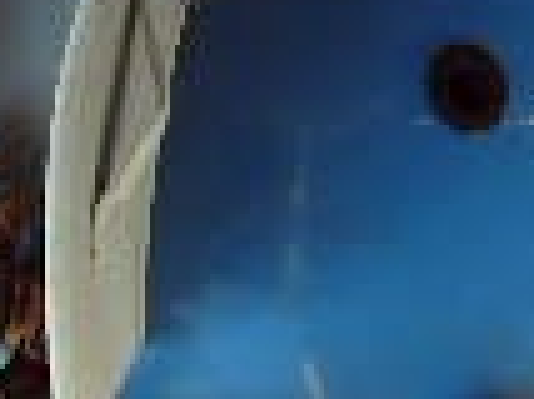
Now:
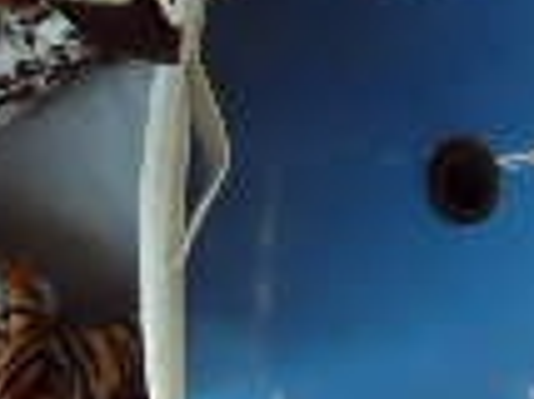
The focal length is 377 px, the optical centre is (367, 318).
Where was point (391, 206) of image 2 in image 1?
[392, 115]
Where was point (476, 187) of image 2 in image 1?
[482, 95]
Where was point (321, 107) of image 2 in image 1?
[315, 16]
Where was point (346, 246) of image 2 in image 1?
[344, 156]
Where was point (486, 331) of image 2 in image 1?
[500, 256]
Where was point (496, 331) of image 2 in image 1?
[511, 257]
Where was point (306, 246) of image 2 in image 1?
[301, 155]
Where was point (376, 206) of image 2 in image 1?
[376, 115]
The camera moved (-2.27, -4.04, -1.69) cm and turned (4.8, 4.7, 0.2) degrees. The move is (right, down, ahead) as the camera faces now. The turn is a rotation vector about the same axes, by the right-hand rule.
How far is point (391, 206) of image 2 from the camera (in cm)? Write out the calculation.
In image 1: (392, 115)
Lens distortion: too large to triangulate
Estimated depth ≈ 28.4 cm
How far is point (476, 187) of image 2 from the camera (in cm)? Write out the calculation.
In image 1: (482, 95)
Lens distortion: too large to triangulate
Estimated depth ≈ 30.6 cm
